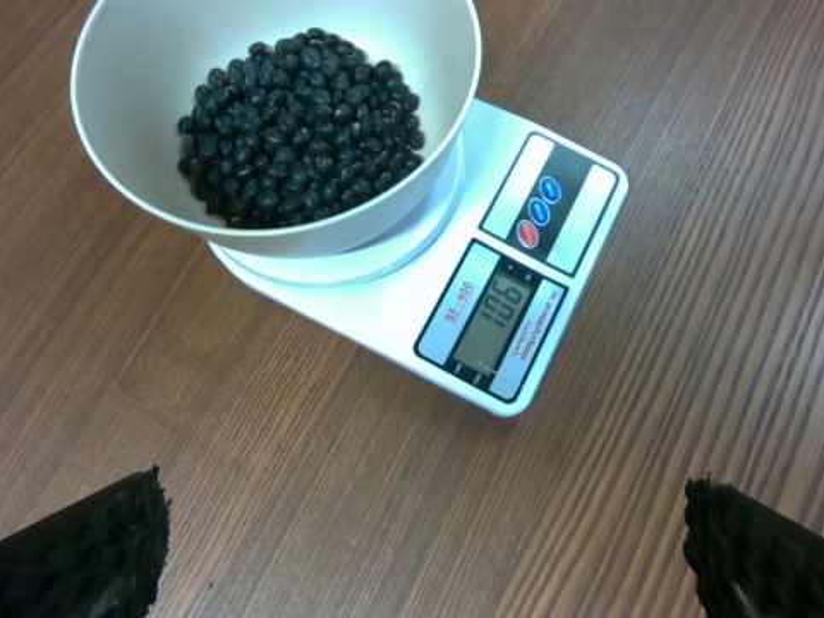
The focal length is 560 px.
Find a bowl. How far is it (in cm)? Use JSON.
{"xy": [153, 42], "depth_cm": 25.8}
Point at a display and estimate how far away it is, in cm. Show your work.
Position in the image: (478, 352)
Edges: (472, 366), (515, 280)
Apparent size = √((515 - 472)² + (366 - 280)²) = 96 px
Real size ≈ 4.9 cm
Depth = focal length × real size / apparent size = 560 × 4.9 / 96 = 28.6 cm
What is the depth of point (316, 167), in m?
0.259
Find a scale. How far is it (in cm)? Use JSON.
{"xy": [450, 294], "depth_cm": 27.9}
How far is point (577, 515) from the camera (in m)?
0.269
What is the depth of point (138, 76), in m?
0.255
